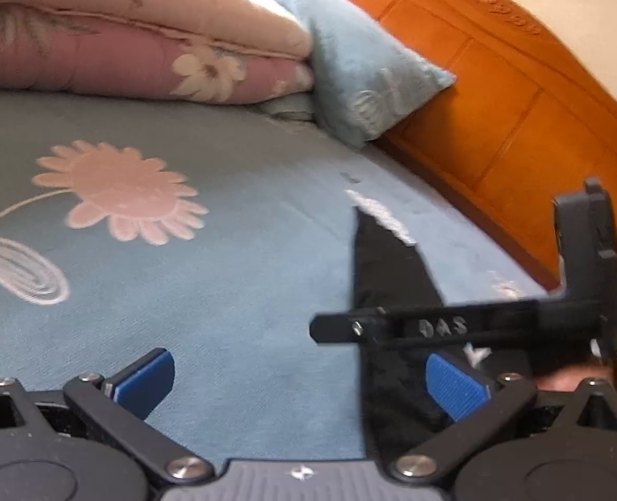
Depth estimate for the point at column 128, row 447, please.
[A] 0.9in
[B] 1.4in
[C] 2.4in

C

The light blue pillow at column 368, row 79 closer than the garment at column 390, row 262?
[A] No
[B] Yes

A

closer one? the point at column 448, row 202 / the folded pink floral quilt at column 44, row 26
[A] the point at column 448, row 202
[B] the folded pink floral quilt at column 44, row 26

B

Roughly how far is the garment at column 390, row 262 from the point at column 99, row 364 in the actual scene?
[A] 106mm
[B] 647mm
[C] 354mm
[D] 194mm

C

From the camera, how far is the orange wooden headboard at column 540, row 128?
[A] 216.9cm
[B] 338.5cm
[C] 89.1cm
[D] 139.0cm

C

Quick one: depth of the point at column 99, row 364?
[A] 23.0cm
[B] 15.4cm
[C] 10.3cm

B

